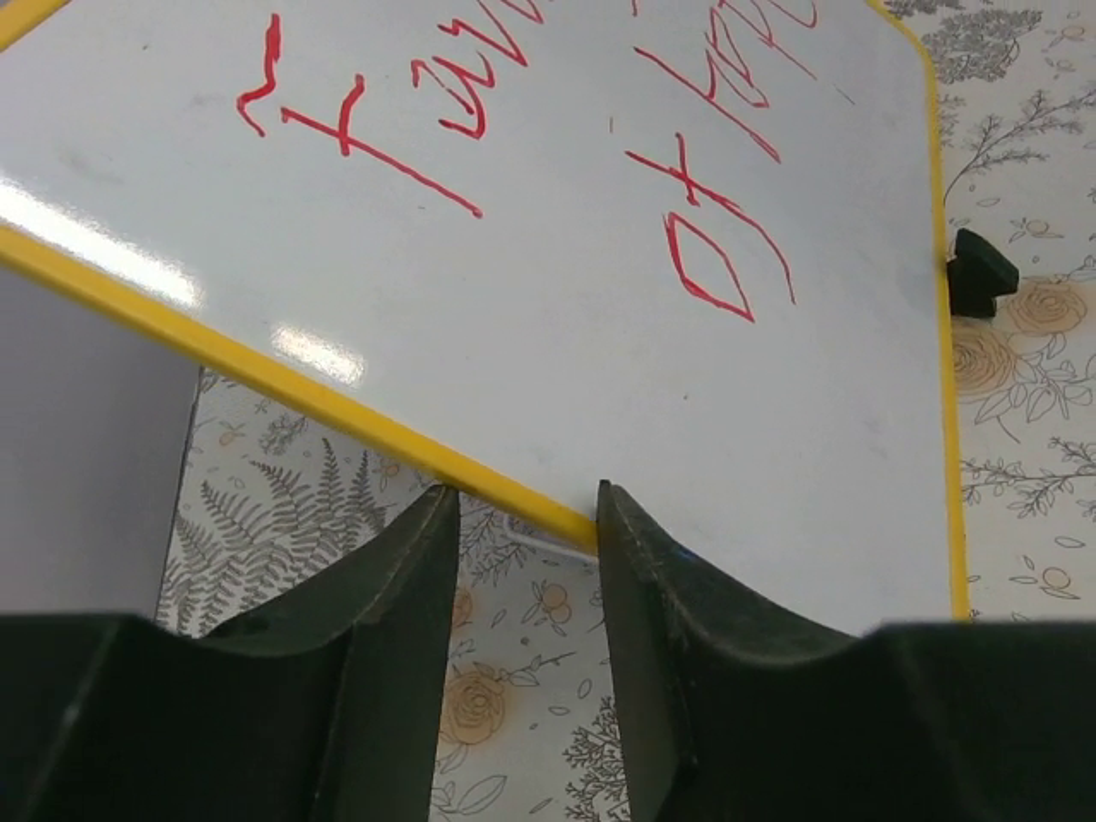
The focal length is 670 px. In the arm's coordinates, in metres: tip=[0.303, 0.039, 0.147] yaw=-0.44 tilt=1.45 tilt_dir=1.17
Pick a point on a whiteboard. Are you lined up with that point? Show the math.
Whiteboard: at (565, 327)
Going straight down, the gripper lands at: (528, 498)
Gap right in the image ≈ 0.011 m
Gap up in the image ≈ 0.040 m
Image right, in the arm's axes = (cos(yaw), sin(yaw)) = (cos(-0.44), sin(-0.44)) = (0.905, -0.426)
Image up, in the arm's axes = (-sin(yaw), cos(yaw)) = (0.426, 0.905)
Move = gap right × image right + gap up × image up = 0.011 × (0.905, -0.426) + 0.040 × (0.426, 0.905) = (0.027, 0.032) m
Target = tip + move = (0.303, 0.039) + (0.027, 0.032) = (0.330, 0.071) m
Length of the move = √(0.027² + 0.032²) = 0.042 m
Lined up (within 0.02 m)? 0.042 ≥ 0.02, so no
